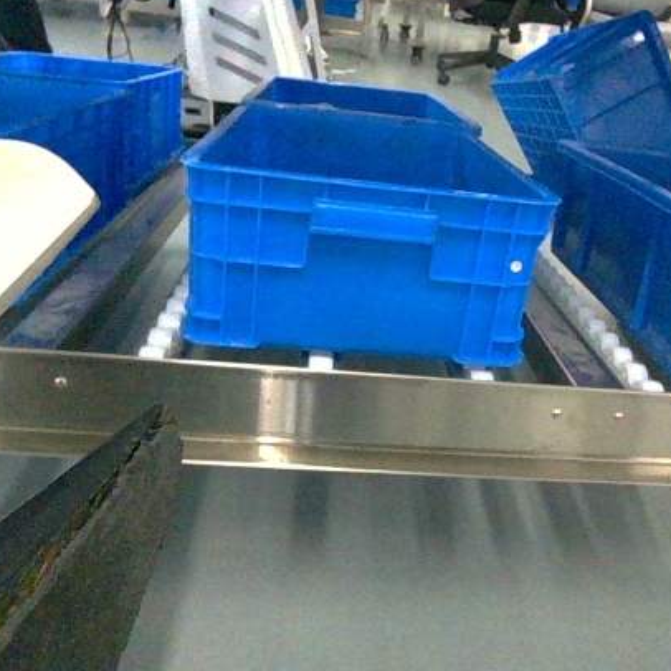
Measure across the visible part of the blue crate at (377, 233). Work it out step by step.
Real span ≈ 29.2 cm
Edge pixels: (192, 220), (537, 246)
Apparent span = sqrt((537 - 192)^2 + (246 - 220)^2) = 346 px
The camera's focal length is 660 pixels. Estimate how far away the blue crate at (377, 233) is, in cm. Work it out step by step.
Depth = focal length * real span / apparent span = 660 * 29.2 / 346 = 55.7 cm
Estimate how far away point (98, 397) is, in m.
0.528
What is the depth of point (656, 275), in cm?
71.2
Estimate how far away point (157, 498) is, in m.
0.089
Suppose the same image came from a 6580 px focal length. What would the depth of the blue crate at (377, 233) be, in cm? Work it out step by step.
Depth = focal length * real span / apparent span = 6580 * 29.2 / 346 = 555.3 cm
